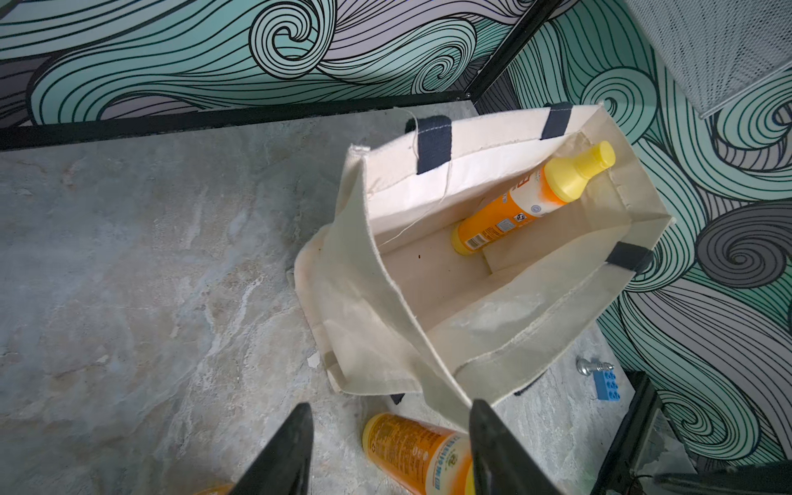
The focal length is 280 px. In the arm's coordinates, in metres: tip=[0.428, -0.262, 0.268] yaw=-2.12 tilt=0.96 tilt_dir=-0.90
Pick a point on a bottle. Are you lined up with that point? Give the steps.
Bottle: pixel (554, 184)
Spot straight below the gripper: (291, 390)
Offset right in the picture ≈ 0.239 m
Offset up in the picture ≈ 0.201 m
Picture right, in the arm's axes = (cos(yaw), sin(yaw)) = (cos(-2.12), sin(-2.12)) = (-0.522, -0.853)
Picture up, in the arm's axes = (-sin(yaw), cos(yaw)) = (0.853, -0.522)
Move = offset right × picture right + offset up × picture up = 0.239 × (-0.522, -0.853) + 0.201 × (0.853, -0.522) = (0.047, -0.309) m
New position = tip + move = (0.428, -0.262) + (0.047, -0.309) = (0.475, -0.571) m
Distance to move = √(0.047² + (-0.309)²) = 0.313 m
Lined up (within 0.02 m)? 0.313 ≥ 0.02, so no
